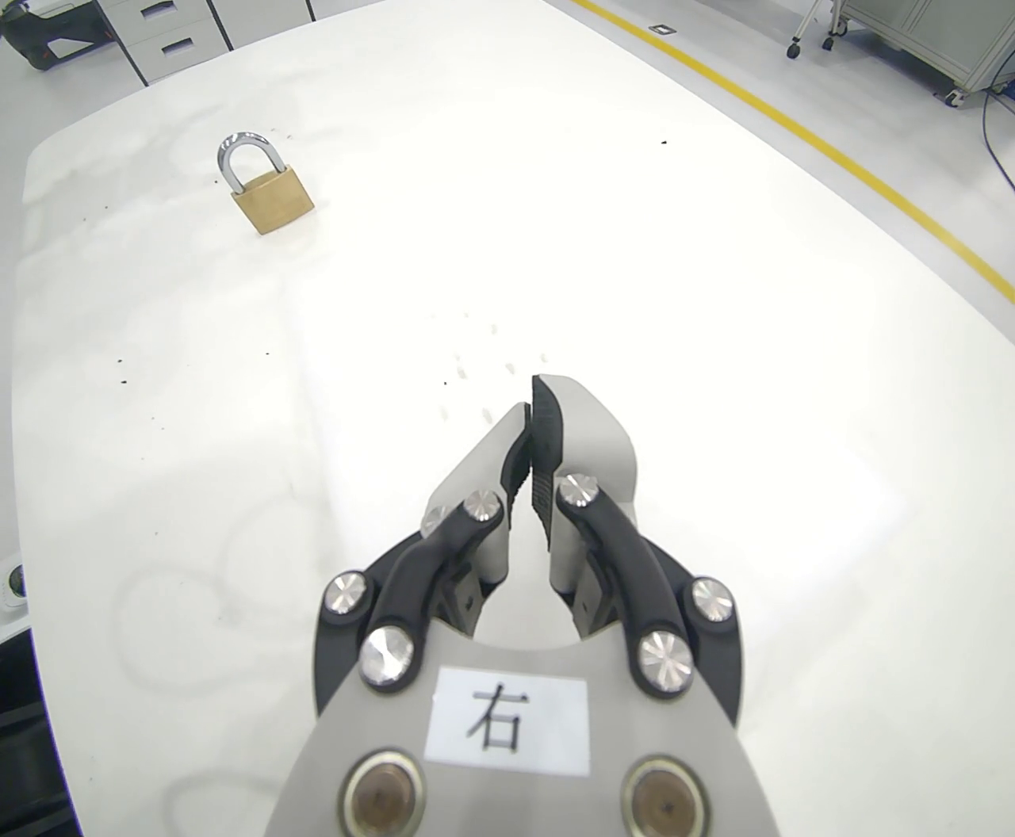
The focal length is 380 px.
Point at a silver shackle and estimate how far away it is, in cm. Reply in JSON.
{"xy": [244, 138], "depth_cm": 23.1}
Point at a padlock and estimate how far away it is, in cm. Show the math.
Pixel: (273, 199)
Edges: (232, 194), (285, 164)
Apparent span = √((285 - 232)² + (194 - 164)²) = 61 px
Actual span ≈ 4.2 cm
Depth = focal length × actual span / apparent span = 380 × 4.2 / 61 = 26.2 cm
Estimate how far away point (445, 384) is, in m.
0.22
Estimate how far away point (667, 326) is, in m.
0.23
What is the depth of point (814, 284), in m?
0.23
